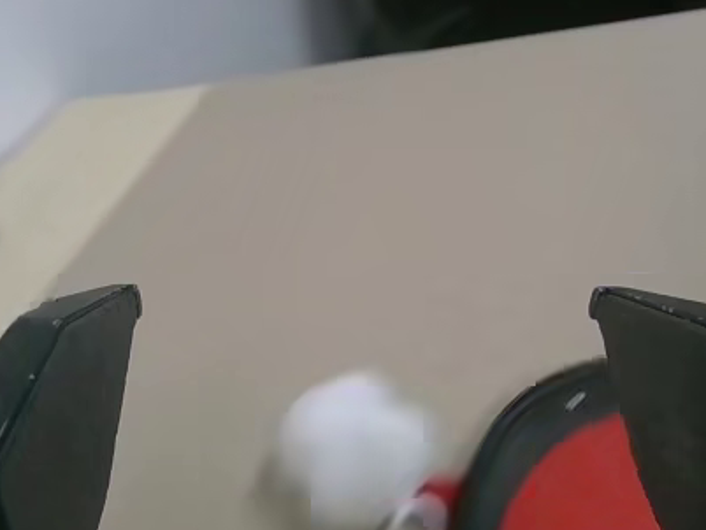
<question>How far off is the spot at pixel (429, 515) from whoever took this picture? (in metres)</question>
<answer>0.269 m</answer>
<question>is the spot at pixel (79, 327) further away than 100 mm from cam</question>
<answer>no</answer>
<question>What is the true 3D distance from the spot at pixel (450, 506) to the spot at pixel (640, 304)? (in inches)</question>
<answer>7.7 in</answer>
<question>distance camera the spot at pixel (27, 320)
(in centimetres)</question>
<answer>7.6 cm</answer>
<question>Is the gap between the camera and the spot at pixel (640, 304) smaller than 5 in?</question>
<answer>yes</answer>
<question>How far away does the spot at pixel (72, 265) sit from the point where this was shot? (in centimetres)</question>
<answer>53.5 cm</answer>
